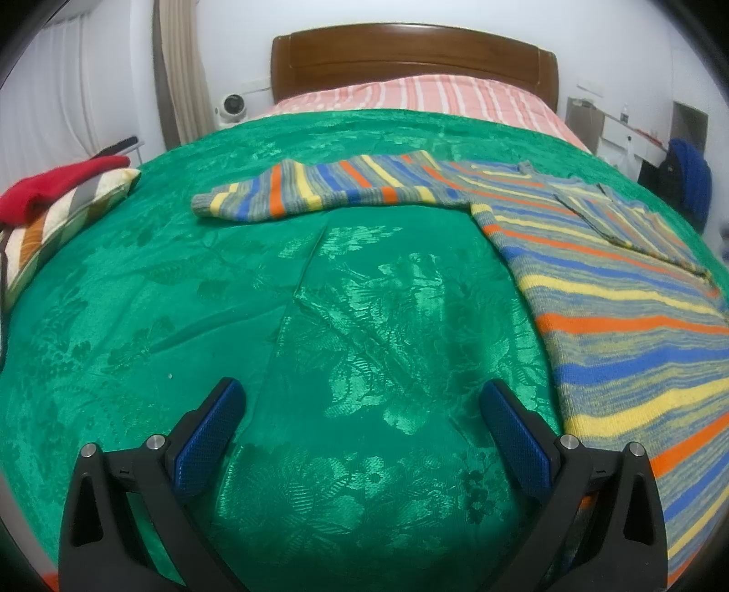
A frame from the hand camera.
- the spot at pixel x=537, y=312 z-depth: 11.0 cm
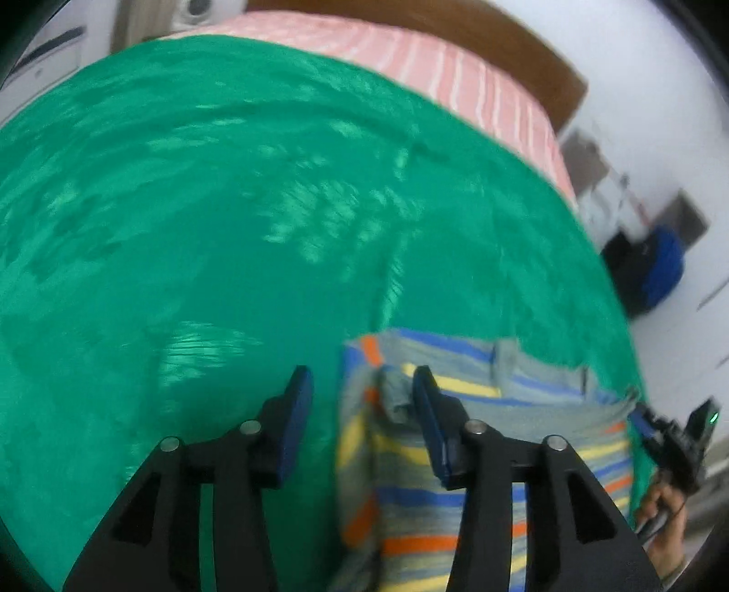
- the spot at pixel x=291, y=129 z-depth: 27.2 cm
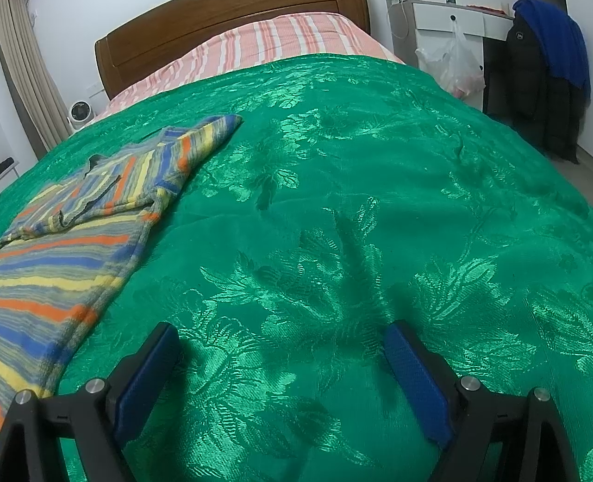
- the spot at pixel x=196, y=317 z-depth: 12.0 cm
